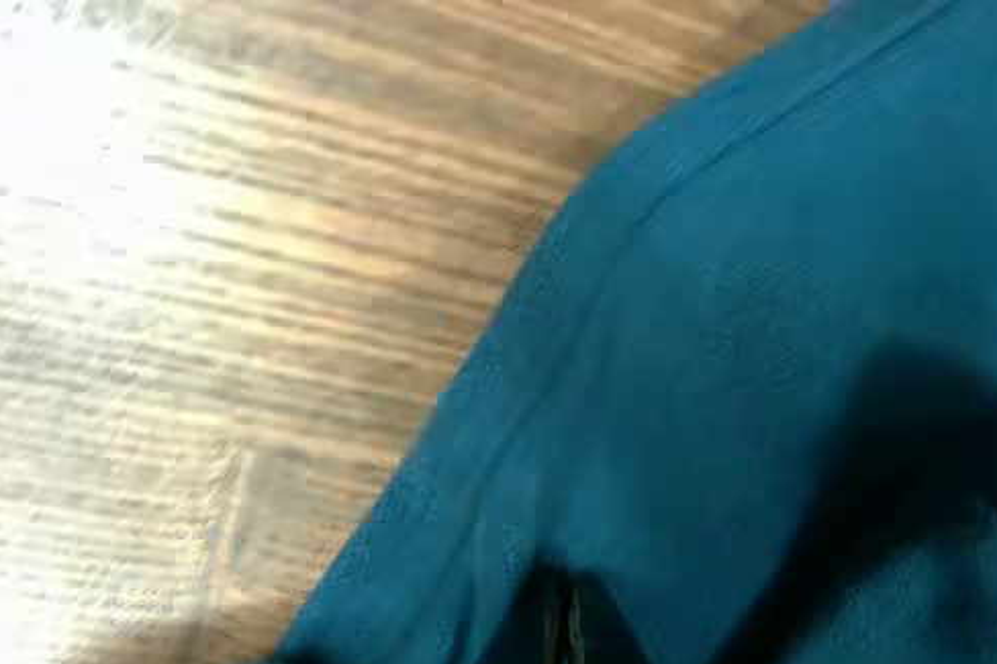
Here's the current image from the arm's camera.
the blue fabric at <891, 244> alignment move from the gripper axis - 5 cm to the right, then 4 cm up.
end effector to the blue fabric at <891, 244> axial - 3 cm.
